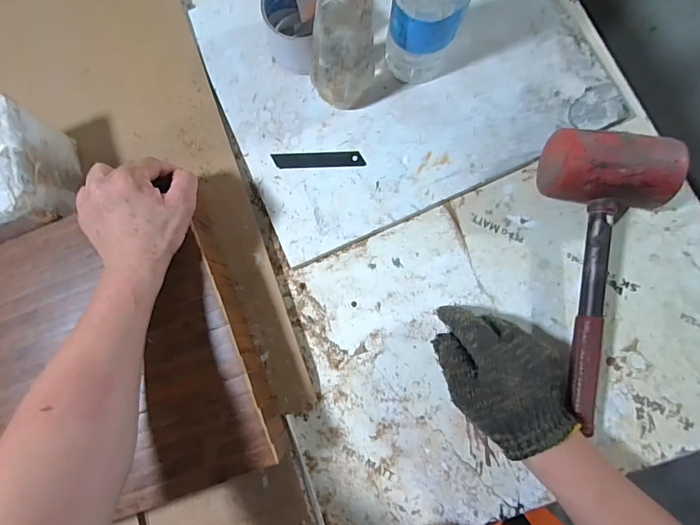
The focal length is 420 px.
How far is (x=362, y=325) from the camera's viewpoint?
0.43m

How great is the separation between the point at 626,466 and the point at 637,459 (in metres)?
0.01

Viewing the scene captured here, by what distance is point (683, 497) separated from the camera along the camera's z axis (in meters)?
1.19

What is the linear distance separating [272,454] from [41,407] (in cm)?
17.6

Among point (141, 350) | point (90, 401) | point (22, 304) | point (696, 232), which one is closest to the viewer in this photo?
point (90, 401)

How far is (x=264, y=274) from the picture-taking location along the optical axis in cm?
42.9

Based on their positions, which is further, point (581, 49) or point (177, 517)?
point (581, 49)

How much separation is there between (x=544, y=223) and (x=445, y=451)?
0.808 ft

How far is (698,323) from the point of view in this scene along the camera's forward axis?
42.0 centimetres

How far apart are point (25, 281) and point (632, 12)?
124.9 centimetres

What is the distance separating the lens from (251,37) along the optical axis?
0.48 m

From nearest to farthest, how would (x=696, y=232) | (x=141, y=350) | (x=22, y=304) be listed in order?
(x=141, y=350), (x=22, y=304), (x=696, y=232)

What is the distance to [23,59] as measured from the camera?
1.572 feet

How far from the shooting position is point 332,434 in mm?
412

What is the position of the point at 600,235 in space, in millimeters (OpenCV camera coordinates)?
(227, -25, 405)

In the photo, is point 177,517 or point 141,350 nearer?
point 141,350

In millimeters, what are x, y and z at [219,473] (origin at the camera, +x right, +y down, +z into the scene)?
(-110, 176, 334)

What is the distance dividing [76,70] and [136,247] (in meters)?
0.30

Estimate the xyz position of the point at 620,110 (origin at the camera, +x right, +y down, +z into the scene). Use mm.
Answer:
(267, -151, 447)

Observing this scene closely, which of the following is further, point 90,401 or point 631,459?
point 631,459

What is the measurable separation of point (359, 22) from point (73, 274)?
1.113 ft

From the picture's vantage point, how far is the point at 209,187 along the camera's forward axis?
1.471 ft

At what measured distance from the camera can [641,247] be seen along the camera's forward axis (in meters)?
0.43
